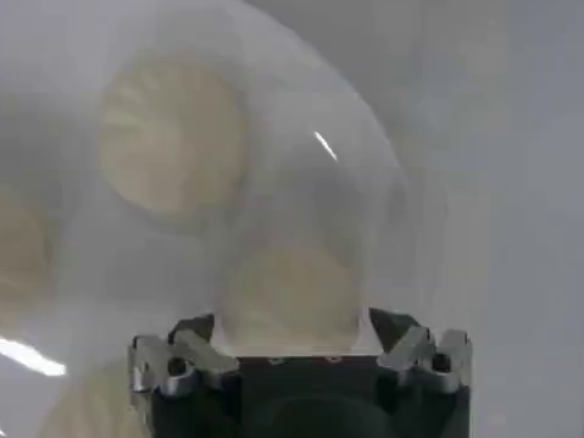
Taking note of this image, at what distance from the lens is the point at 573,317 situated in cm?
31.2

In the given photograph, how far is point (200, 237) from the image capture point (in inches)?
8.79

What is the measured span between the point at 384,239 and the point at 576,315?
18.7 centimetres

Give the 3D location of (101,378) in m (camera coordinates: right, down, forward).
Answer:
(-0.101, 0.084, 0.203)

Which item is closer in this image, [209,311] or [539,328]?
[209,311]

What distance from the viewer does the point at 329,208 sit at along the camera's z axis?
243mm

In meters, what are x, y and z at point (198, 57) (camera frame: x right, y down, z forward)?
(-0.052, -0.088, 0.216)

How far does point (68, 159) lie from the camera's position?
0.202 metres

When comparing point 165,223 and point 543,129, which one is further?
point 543,129

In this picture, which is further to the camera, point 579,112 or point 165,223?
point 579,112

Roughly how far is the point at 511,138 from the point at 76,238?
0.983ft

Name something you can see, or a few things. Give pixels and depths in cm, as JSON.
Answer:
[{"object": "nearby buns", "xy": [172, 133], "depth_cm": 21.8}]

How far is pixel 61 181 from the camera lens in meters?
0.201

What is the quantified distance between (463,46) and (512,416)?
26.9cm

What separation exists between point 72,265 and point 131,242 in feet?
0.103

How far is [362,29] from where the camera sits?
265 mm

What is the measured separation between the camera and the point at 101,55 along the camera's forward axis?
0.202 metres

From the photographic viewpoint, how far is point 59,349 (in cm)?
19.8
